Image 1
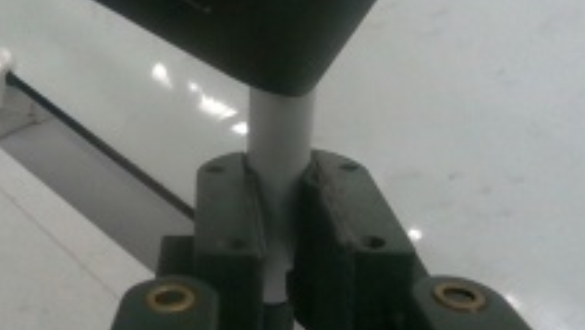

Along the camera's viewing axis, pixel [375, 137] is 7.8 in out.
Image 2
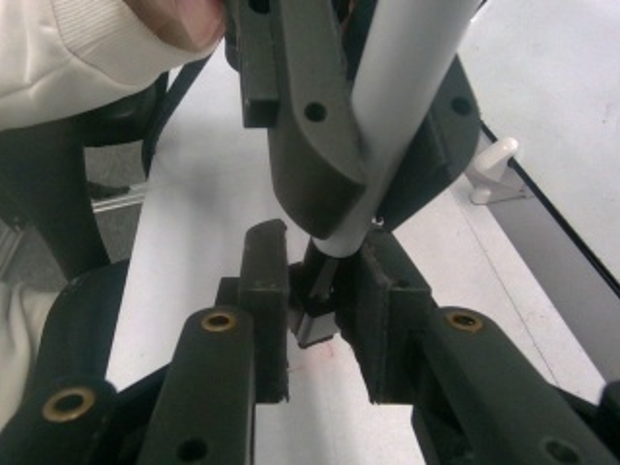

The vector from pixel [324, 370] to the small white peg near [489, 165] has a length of 5.3 in.
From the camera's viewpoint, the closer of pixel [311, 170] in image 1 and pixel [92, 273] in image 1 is pixel [311, 170] in image 1.
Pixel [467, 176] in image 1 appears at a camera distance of 7.5 in.
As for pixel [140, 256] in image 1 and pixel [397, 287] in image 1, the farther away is pixel [140, 256] in image 1.
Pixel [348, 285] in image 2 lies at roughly 3.5 in from the camera.
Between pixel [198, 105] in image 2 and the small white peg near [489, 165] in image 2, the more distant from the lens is pixel [198, 105] in image 2.
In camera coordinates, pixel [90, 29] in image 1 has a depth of 8.8 in.
